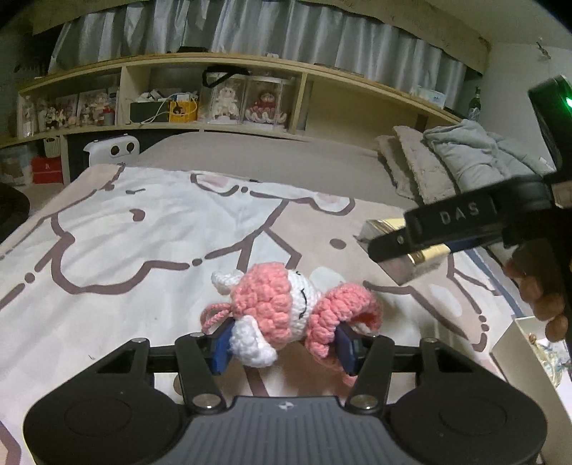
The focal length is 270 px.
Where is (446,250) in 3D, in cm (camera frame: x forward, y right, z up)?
(20.6, 14.2, 1.0)

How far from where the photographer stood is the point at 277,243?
12.73 inches

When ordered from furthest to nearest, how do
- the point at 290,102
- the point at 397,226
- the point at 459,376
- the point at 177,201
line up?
the point at 290,102 → the point at 177,201 → the point at 397,226 → the point at 459,376

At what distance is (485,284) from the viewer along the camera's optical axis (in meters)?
0.327

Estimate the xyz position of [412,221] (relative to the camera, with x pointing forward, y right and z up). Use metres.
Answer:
(0.118, 0.061, 0.019)

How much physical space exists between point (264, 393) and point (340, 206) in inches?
14.14

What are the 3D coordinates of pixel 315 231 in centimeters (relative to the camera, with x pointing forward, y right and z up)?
(37.0, 4.1, 4.2)

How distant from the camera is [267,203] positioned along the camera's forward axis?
410 millimetres

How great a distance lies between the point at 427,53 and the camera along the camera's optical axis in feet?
2.956

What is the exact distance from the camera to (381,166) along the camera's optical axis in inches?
34.28

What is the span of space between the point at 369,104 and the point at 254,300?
1.239 metres

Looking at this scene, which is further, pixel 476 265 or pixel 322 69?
pixel 322 69

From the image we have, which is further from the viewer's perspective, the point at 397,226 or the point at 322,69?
the point at 322,69

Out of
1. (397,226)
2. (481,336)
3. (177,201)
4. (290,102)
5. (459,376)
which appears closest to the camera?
(459,376)

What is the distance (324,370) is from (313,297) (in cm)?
8.3

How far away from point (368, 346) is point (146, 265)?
225 millimetres

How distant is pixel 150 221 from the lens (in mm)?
308

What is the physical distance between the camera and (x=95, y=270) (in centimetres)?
21.4

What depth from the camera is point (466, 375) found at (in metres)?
0.062

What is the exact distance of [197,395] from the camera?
2.46 inches

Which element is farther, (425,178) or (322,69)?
(322,69)

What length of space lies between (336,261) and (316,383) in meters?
0.171

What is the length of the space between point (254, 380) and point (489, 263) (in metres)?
0.567
